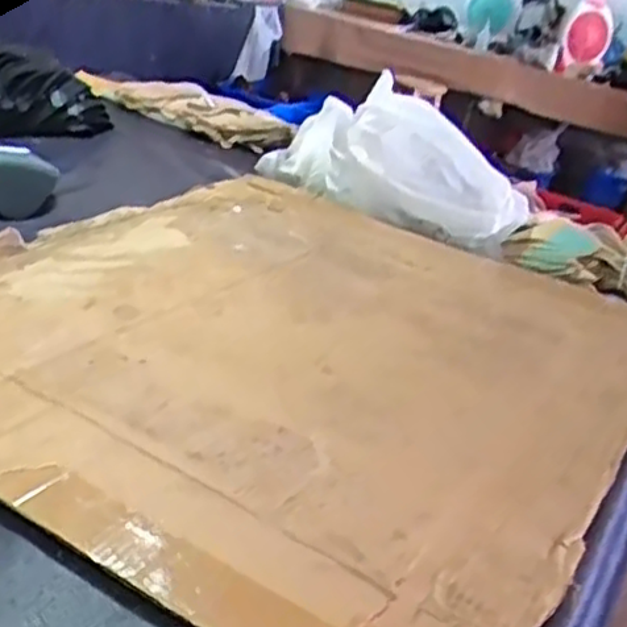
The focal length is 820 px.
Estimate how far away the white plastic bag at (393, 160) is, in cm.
119.9
